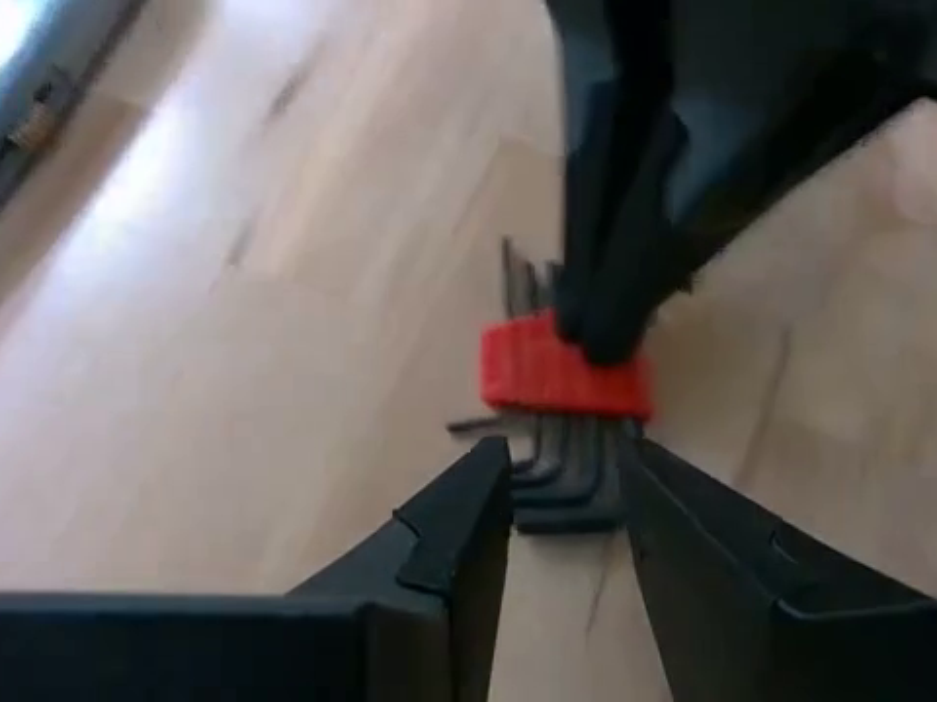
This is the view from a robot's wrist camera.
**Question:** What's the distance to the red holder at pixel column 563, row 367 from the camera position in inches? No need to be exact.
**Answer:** 5 in

